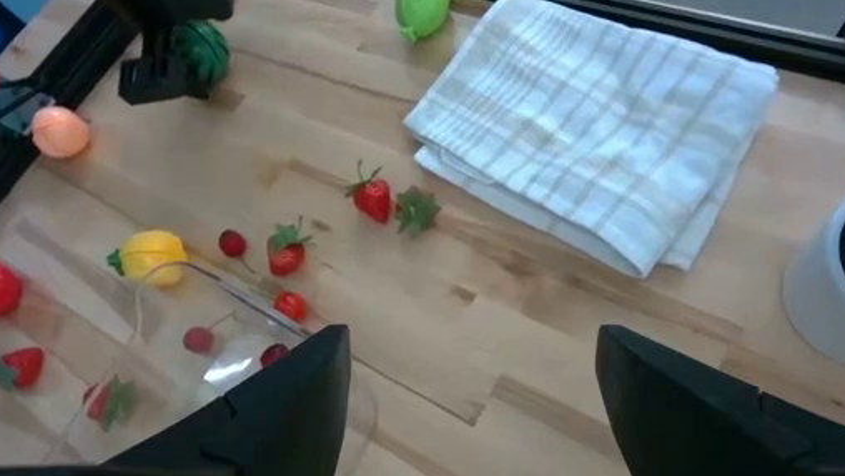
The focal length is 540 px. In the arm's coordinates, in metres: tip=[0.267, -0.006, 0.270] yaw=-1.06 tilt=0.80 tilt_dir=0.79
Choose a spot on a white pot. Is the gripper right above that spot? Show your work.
White pot: at (844, 327)
Going straight down, the gripper lands at: (562, 442)
Error right in the picture: about 0.167 m
Error up in the picture: about 0.058 m
Picture right, in the arm's axes = (cos(yaw), sin(yaw)) = (cos(-1.06), sin(-1.06)) = (0.489, -0.872)
Picture up, in the arm's axes = (-sin(yaw), cos(yaw)) = (0.872, 0.489)
Move = error right * picture right + error up * picture up = 0.167 * (0.489, -0.872) + 0.058 * (0.872, 0.489) = (0.132, -0.117) m
New position = tip + move = (0.267, -0.006) + (0.132, -0.117) = (0.399, -0.123) m
Length of the move = sqrt(0.132^2 + (-0.117)^2) = 0.176 m
Lined up (within 0.02 m)? 0.176 >= 0.02, so no
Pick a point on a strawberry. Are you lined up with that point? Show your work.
Strawberry: at (285, 243)
Going straight down, the gripper lands at: (562, 442)
Error right in the picture: about -0.207 m
Error up in the picture: about 0.154 m
Picture right, in the arm's axes = (cos(yaw), sin(yaw)) = (cos(-1.06), sin(-1.06)) = (0.489, -0.872)
Picture up, in the arm's axes = (-sin(yaw), cos(yaw)) = (0.872, 0.489)
Move = error right * picture right + error up * picture up = -0.207 * (0.489, -0.872) + 0.154 * (0.872, 0.489) = (0.033, 0.256) m
New position = tip + move = (0.267, -0.006) + (0.033, 0.256) = (0.300, 0.250) m
Length of the move = sqrt(0.033^2 + 0.256^2) = 0.258 m
Lined up (within 0.02 m)? 0.258 >= 0.02, so no
